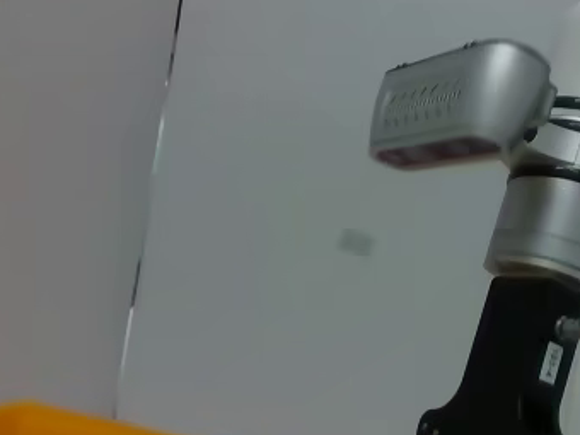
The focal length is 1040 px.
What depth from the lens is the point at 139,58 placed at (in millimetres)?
920

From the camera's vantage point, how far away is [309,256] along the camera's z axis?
944 millimetres

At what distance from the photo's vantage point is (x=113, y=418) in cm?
97.2

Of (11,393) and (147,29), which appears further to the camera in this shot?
(147,29)

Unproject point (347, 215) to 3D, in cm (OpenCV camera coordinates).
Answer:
(5.2, -0.2, 93.8)

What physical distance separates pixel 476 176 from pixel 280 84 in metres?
0.20

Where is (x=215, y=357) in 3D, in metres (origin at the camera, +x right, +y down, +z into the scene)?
(-0.069, 0.130, 0.956)

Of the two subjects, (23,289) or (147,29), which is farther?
(147,29)

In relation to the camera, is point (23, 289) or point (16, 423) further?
point (23, 289)

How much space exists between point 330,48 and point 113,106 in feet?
0.67

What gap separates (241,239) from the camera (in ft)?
3.14

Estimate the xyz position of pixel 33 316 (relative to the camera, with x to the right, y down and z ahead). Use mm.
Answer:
(-200, 77, 811)

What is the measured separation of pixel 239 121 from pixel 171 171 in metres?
0.08

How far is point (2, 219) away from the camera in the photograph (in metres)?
0.75

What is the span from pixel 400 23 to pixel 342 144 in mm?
118

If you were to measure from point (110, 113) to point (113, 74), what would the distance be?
0.106 ft

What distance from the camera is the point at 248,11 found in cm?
96.9

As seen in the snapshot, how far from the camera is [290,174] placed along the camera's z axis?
0.95 meters

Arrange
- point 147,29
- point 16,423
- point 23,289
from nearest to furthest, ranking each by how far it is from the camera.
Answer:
1. point 16,423
2. point 23,289
3. point 147,29

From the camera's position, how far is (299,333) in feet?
3.09

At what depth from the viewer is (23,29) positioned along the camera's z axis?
748 mm

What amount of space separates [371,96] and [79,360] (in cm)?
34.8

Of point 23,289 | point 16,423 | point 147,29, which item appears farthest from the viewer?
point 147,29
